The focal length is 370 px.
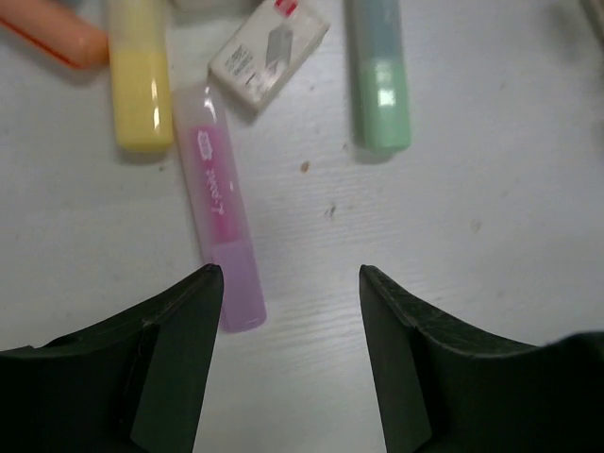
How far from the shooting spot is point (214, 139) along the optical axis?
170 millimetres

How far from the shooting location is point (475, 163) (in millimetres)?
214

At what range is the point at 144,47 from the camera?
15.7 centimetres

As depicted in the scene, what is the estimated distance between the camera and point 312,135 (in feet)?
0.629

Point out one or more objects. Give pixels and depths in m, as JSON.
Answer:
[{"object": "pink highlighter", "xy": [219, 211], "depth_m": 0.173}, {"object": "small white staple box", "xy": [269, 52], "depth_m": 0.169}]

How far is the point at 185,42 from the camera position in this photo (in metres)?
0.174

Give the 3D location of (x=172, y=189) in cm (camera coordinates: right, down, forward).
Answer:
(-6.4, -2.1, 17.8)

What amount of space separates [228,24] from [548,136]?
0.197 metres

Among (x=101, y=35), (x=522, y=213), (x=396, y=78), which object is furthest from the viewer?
(x=522, y=213)

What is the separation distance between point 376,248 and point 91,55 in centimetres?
16.3

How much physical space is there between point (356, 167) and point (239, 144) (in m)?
0.062

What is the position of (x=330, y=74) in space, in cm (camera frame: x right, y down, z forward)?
(1.4, -8.2, 19.1)

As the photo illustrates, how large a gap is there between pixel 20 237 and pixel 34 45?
8.4 cm

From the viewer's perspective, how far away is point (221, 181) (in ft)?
0.561

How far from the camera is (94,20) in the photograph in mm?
165

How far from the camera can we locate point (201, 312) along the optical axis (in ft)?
0.387

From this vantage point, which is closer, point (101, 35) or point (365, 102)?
point (101, 35)
